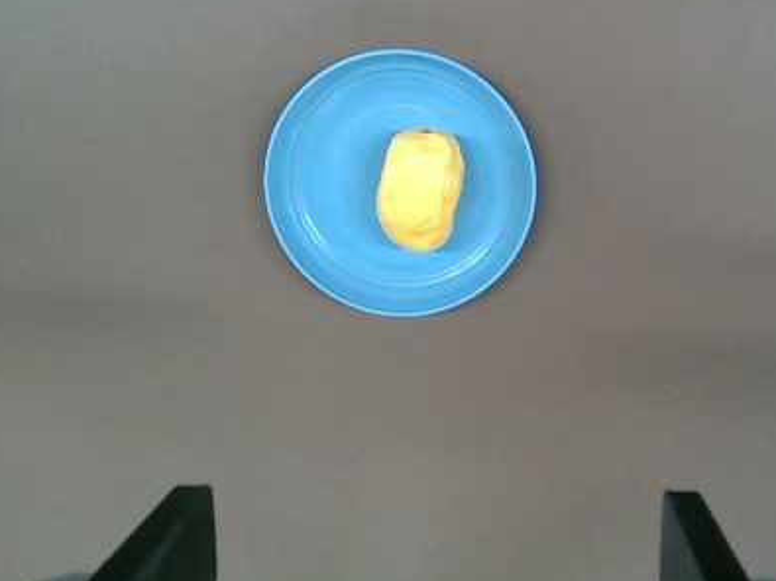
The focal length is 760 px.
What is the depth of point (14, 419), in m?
0.625
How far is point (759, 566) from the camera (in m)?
0.662
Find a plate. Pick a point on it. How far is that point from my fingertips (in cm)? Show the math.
Where the fingertips would meet: at (446, 507), depth: about 16.4 cm
Plate: at (331, 134), depth: about 56.5 cm
Ahead = object depth - fingertip depth = 56.5 - 16.4 = 40.1 cm
Right of the fingertips: about -11.2 cm
Down from the fingertips: about -13.1 cm
Distance = sqrt(ahead^2 + right^2 + down^2) = sqrt(40.1^2 + (-11.2)^2 + (-13.1)^2) = 43.6 cm
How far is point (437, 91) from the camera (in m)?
0.558
